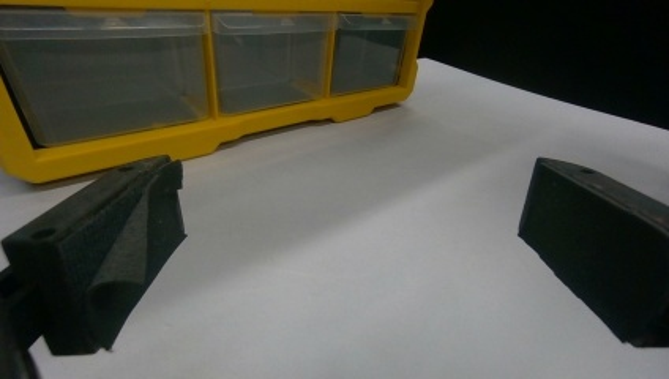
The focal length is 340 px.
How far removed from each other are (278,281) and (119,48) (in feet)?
0.604

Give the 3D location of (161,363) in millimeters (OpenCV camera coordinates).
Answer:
(-72, 73, 142)

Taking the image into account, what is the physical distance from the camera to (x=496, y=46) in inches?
27.97

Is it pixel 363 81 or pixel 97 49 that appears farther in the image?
pixel 363 81

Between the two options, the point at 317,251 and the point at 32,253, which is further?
the point at 317,251

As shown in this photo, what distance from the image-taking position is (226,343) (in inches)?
6.00

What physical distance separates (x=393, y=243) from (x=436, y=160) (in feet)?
0.446

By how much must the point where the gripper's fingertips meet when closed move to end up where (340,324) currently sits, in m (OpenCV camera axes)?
(-0.002, 0.070, 0.059)

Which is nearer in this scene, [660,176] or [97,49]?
[97,49]

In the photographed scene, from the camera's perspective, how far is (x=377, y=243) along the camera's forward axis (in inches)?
8.64

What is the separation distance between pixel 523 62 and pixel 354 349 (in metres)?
0.712

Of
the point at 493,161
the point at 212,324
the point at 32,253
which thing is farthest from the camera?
the point at 493,161

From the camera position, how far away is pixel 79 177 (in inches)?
9.55

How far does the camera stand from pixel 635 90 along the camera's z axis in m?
0.541

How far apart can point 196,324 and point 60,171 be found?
15.4cm

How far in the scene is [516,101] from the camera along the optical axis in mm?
510

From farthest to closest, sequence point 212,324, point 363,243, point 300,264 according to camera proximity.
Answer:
point 363,243 > point 300,264 > point 212,324

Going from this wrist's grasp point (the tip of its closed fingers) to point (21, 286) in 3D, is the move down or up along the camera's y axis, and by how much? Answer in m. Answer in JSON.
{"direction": "down", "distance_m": 0.021}

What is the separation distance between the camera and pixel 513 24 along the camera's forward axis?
0.675 m

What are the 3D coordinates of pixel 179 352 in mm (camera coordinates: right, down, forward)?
(-67, 70, 147)

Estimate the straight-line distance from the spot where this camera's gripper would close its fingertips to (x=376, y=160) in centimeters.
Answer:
21.0

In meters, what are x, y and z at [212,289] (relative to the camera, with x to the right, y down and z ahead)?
(-0.063, 0.051, 0.176)

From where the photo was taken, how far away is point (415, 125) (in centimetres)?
39.4

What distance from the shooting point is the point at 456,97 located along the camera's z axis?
50.2 cm

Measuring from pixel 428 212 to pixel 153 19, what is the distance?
0.751ft

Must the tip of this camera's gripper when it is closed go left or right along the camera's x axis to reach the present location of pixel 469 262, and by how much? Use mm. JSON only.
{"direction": "right", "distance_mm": 79}

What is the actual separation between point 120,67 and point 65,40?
3.1 centimetres
